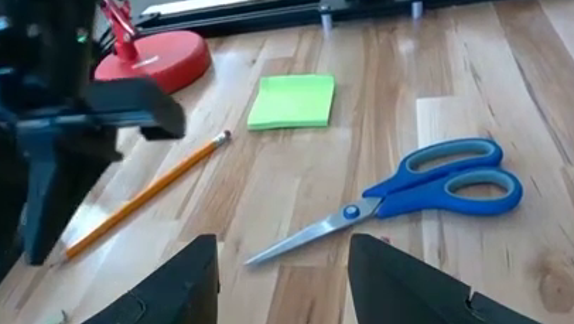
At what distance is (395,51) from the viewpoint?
50.1 centimetres

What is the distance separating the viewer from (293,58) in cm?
54.0

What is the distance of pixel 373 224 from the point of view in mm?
309

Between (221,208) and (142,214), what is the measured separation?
0.223 ft

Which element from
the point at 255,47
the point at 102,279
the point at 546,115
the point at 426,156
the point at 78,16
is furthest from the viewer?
the point at 255,47

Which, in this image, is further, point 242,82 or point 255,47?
point 255,47

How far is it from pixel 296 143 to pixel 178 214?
0.388ft

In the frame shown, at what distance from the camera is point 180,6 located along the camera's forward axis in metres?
0.736

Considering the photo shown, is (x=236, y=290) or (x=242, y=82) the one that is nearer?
(x=236, y=290)

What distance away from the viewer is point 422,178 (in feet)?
1.047

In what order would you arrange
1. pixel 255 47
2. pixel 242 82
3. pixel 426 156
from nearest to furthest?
1. pixel 426 156
2. pixel 242 82
3. pixel 255 47

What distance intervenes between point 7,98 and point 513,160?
319 millimetres

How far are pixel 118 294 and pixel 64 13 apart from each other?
184mm

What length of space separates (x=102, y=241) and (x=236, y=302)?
0.441ft

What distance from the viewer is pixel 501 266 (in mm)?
266

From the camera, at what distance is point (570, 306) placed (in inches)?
9.48

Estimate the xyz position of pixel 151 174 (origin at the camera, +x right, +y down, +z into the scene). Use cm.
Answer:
(-12.2, 1.2, 40.5)

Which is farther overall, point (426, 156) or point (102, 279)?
point (426, 156)

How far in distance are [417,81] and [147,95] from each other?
0.938 ft

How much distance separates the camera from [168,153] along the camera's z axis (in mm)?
428

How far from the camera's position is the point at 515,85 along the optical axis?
40.8cm

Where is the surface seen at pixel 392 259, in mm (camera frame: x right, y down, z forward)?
(21, 19, 92)

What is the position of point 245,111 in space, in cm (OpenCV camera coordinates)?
(-4.3, -5.1, 46.5)
